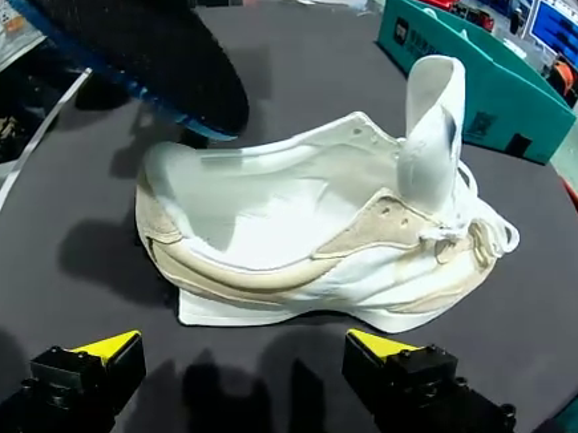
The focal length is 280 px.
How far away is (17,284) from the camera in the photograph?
0.172m

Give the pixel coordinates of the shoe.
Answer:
(331, 229)

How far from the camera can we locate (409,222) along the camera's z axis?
5.12 inches

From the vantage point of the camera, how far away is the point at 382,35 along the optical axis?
0.528 m

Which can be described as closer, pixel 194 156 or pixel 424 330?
pixel 194 156

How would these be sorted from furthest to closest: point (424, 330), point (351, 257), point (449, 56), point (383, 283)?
point (449, 56), point (424, 330), point (383, 283), point (351, 257)

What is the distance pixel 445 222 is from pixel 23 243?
371mm

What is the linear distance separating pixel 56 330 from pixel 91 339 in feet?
0.128

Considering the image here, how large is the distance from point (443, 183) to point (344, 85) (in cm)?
33.5

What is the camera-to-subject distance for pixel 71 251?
0.202 metres

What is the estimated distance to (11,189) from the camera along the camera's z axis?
0.237 m

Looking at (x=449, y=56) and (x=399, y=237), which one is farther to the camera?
(x=449, y=56)

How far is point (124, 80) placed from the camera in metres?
0.059

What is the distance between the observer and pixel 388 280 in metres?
0.153

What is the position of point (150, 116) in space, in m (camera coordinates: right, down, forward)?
(-0.174, -0.135, 0.319)

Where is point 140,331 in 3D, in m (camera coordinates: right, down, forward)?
(-0.108, 0.085, 0.175)

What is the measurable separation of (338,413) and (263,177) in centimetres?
16.8

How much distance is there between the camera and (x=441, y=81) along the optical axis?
0.348 ft
